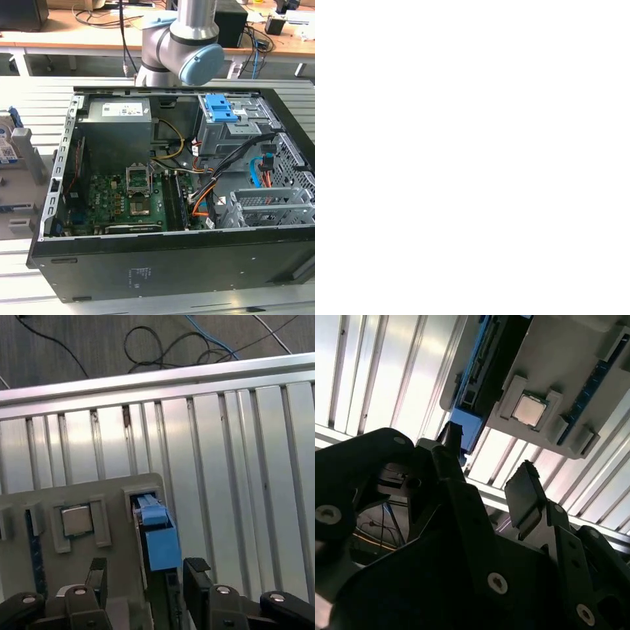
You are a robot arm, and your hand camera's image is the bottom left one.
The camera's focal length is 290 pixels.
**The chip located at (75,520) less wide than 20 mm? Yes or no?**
no

